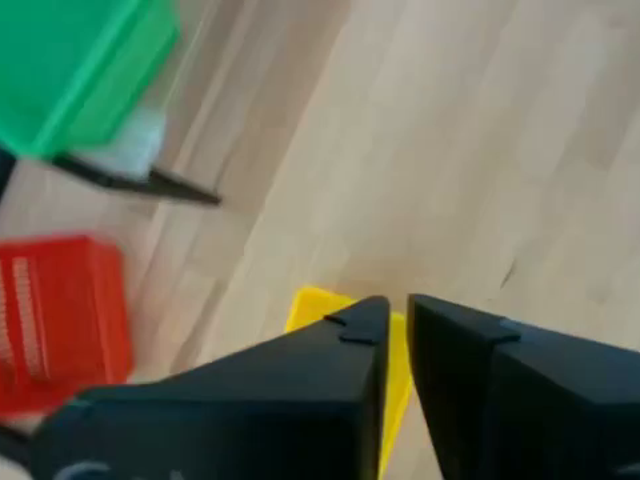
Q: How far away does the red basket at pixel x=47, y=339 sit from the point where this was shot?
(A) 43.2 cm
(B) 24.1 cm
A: A
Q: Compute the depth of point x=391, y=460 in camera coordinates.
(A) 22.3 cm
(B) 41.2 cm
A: B
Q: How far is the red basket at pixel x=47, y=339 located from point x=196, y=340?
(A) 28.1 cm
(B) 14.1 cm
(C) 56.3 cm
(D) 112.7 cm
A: B
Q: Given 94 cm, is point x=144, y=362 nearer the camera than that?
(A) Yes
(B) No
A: A
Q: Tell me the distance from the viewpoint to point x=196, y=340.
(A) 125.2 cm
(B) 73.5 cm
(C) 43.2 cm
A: C
